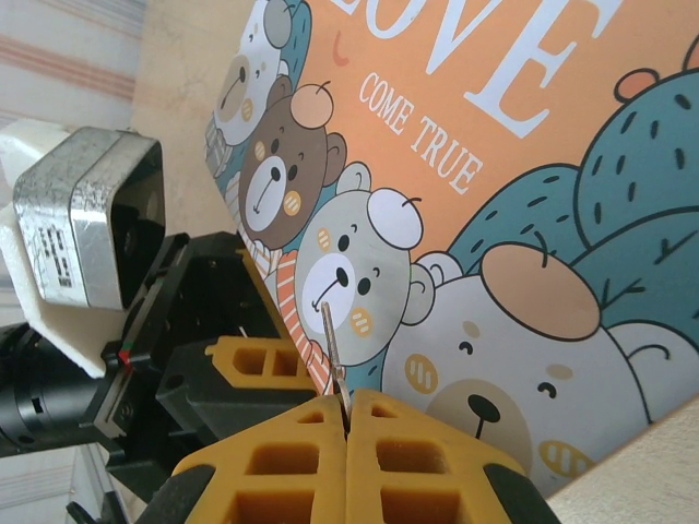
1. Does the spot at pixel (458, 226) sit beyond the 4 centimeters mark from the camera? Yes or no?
Yes
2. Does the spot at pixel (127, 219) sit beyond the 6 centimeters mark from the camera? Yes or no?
Yes
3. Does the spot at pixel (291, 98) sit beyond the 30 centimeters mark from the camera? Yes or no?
No
